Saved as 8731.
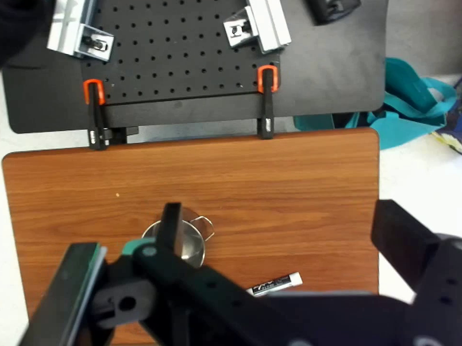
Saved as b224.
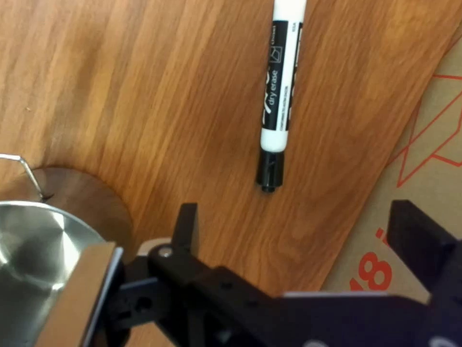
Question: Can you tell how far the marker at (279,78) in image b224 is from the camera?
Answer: 8.2 inches

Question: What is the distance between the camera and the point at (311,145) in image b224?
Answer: 9.4 inches

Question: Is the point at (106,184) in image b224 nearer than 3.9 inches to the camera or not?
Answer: no

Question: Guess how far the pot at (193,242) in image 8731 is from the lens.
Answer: 22.2 inches

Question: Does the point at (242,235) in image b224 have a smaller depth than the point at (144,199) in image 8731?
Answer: yes

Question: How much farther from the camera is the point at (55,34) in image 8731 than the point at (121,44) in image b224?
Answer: 11.2 inches

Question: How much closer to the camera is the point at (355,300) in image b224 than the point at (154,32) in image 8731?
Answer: 16.3 inches

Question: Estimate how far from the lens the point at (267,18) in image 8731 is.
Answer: 17.9 inches

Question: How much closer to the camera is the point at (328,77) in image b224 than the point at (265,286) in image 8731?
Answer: 13.9 inches

